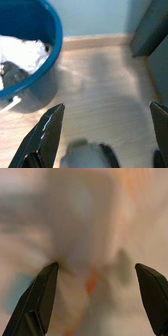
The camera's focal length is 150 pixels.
Seen from the camera, the surface at <16, 101> lies at a depth of thirty centimetres.
Seen from the camera, the surface at <28, 118> lies further off than the surface at <28, 62> by about twelve centimetres.
The distance between the lens and the surface at <72, 85> is sixty-two centimetres.
